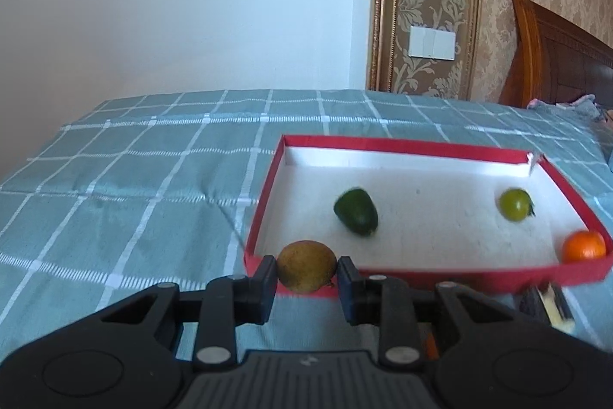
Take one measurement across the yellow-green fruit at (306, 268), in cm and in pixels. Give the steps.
Actual size ≈ 2.5 cm
Edges: (306, 240), (306, 293)
Size in the image = 293 - 240 = 53 px
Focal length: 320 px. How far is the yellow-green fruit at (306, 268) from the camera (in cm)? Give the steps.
Depth = focal length × actual size / size in the image = 320 × 2.5 / 53 = 15.1 cm
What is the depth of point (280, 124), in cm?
45.9
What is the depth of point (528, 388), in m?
0.041
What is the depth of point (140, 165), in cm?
34.3
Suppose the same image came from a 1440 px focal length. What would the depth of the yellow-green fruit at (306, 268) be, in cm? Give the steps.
Depth = focal length × actual size / size in the image = 1440 × 2.5 / 53 = 67.9 cm
